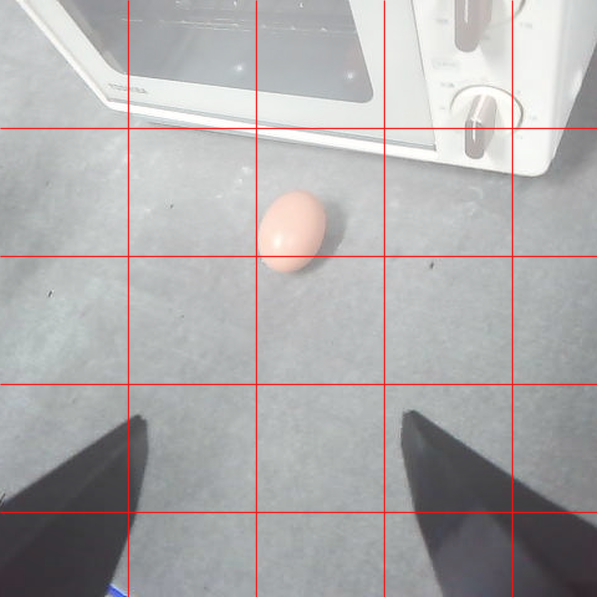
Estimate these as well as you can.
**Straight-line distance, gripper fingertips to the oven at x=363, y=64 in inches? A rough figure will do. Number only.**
10

